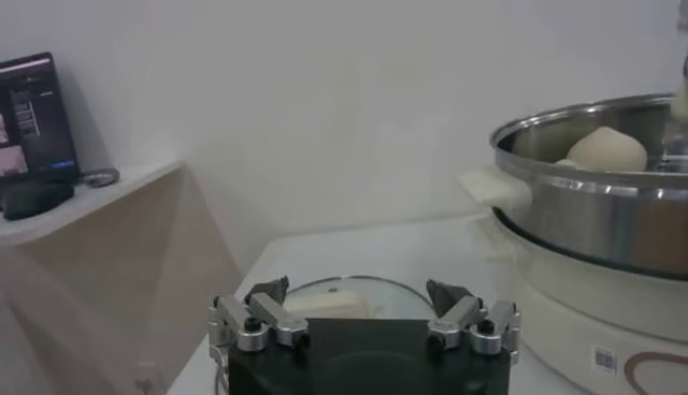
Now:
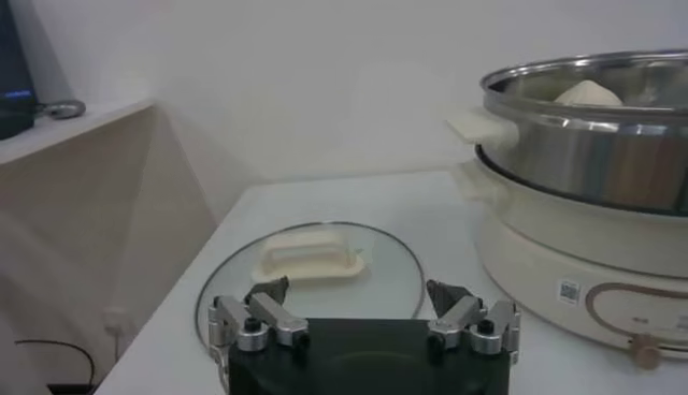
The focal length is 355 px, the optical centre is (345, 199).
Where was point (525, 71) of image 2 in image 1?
[536, 121]
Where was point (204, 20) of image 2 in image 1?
[227, 87]
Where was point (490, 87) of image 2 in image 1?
[500, 144]
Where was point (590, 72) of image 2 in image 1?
[607, 118]
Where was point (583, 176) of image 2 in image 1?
[604, 240]
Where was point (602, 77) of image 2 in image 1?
[621, 123]
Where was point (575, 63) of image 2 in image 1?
[589, 110]
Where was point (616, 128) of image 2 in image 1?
[635, 192]
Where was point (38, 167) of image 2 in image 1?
[77, 228]
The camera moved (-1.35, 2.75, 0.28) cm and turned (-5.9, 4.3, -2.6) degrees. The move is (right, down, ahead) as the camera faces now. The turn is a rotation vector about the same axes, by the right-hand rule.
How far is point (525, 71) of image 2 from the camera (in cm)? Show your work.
Match in image 1: (536, 121)
Lens distortion: small
Corrected for the turn = (536, 121) rotated by (5.9, -4.3, 2.6) degrees = (511, 94)
Shift in y = 94 − 71 = 23 px
Pixels from centre = 94 − 199 = -105 px
Depth = (focal length × move down − pixels from centre × move ahead) ÷ shift = (355 × 2.75 − (-105) × 0.28) ÷ 23 = (976.25 − (-29.4)) ÷ 23 = 1005.65 ÷ 23 = 43.7 cm
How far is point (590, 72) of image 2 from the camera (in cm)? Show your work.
Match in image 1: (607, 118)
Lens distortion: small
Corrected for the turn = (607, 118) rotated by (5.9, -4.3, 2.6) degrees = (578, 95)
Shift in y = 95 − 72 = 23 px
Pixels from centre = 95 − 199 = -104 px
Depth = (focal length × move down − pixels from centre × move ahead) ÷ shift = (355 × 2.75 − (-104) × 0.28) ÷ 23 = (976.25 − (-29.12)) ÷ 23 = 1005.37 ÷ 23 = 43.7 cm
